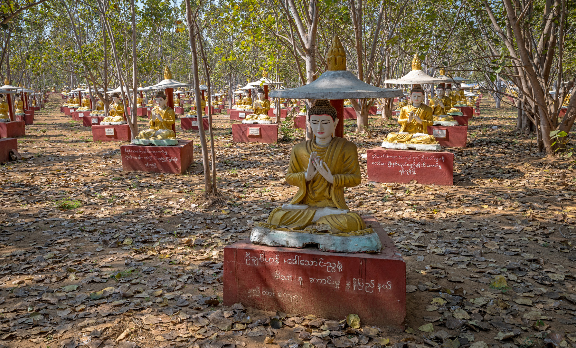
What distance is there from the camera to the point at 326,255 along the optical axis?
136 inches

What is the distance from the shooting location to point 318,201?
4.05 meters

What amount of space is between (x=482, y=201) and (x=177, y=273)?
5.33 meters

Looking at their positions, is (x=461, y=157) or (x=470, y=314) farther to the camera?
(x=461, y=157)

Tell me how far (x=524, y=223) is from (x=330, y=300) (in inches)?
150

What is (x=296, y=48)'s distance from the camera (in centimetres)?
925

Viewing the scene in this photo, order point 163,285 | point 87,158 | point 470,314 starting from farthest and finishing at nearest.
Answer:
point 87,158 → point 163,285 → point 470,314

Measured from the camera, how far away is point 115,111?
51.2 feet

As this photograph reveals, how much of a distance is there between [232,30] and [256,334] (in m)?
8.73

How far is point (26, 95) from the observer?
90.5 feet

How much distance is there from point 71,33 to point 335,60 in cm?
3194

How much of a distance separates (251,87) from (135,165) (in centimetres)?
1147

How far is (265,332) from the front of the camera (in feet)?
10.9

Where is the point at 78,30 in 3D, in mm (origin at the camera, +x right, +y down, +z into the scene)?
(-11563, -7918, 21312)

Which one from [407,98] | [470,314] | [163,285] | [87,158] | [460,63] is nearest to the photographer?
[470,314]

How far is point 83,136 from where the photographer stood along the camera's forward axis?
1636 centimetres

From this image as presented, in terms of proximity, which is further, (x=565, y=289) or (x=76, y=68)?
(x=76, y=68)

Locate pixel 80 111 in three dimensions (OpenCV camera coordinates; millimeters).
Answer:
(-13208, -4003, 24609)

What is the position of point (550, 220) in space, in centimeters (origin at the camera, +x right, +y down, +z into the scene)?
(390, 69, 574)

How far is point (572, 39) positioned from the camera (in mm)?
9195

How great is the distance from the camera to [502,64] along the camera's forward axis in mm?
6250

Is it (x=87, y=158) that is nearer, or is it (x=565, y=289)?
(x=565, y=289)

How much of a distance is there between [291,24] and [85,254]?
645 cm
